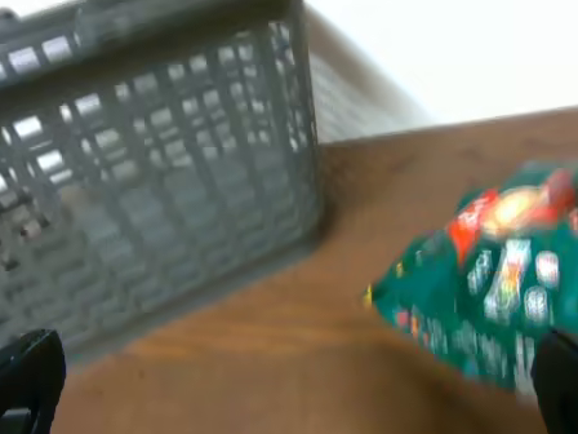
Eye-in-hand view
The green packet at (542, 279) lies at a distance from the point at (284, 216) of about 22.6 cm.
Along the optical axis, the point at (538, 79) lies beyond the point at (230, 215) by 15.6 cm.
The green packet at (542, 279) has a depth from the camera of 23.8 cm.
